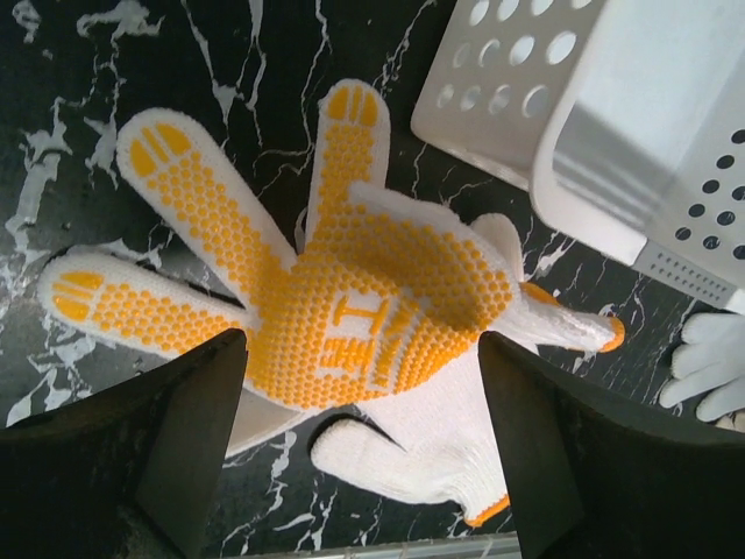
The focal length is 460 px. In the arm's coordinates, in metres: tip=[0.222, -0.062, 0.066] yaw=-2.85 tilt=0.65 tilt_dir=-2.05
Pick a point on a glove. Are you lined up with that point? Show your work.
Glove: at (710, 358)
Spot straight below the gripper: (344, 323)
Offset right in the picture: about 0.357 m
Offset up in the picture: about -0.139 m
Picture right, in the arm's axes = (cos(yaw), sin(yaw)) = (cos(-2.85), sin(-2.85)) = (-0.958, -0.287)
Picture up, in the arm's axes = (-sin(yaw), cos(yaw)) = (0.287, -0.958)
Move = offset right * picture right + offset up * picture up = 0.357 * (-0.958, -0.287) + (-0.139) * (0.287, -0.958) = (-0.382, 0.031) m
New position = tip + move = (0.222, -0.062) + (-0.382, 0.031) = (-0.160, -0.031) m
Length of the move = sqrt((-0.382)^2 + 0.031^2) = 0.383 m
Lined up (within 0.02 m)? 0.383 >= 0.02, so no
